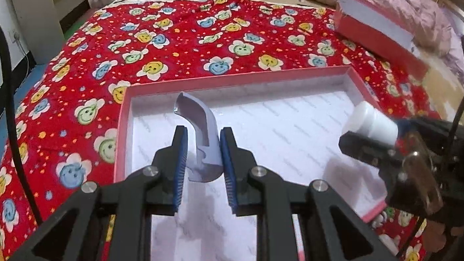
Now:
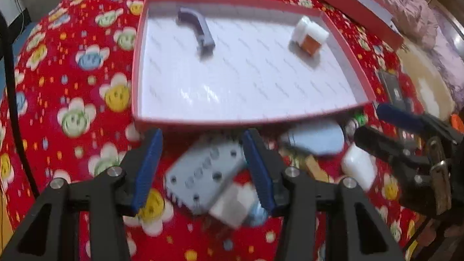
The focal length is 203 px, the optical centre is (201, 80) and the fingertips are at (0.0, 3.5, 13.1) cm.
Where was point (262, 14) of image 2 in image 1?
[278, 86]
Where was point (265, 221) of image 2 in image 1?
out of view
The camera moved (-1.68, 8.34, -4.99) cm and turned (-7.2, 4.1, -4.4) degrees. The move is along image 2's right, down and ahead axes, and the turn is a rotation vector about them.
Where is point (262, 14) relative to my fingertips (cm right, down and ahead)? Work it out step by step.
In image 1: (278, 86)
Lens distortion: too large to triangulate
Depth ≈ 27.7 cm
Right of the camera ≈ 9.1 cm
Down from the camera ≈ -9.8 cm
From the fingertips = (right, down, depth) - fingertips = (9.1, -9.8, 27.7) - (0.0, 3.5, 13.1) = (9.1, -13.3, 14.6) cm
Between the fingers? no
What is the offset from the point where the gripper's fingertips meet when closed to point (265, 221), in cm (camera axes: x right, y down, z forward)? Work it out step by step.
In image 1: out of view, so can't triangulate
Depth ≈ 13.3 cm
Right of the camera ≈ 5.4 cm
Down from the camera ≈ 11.8 cm
From the fingertips = (right, down, depth) - fingertips = (5.4, 11.8, 13.3) - (0.0, 3.5, 13.1) = (5.4, 8.3, 0.2) cm
Between the fingers? no
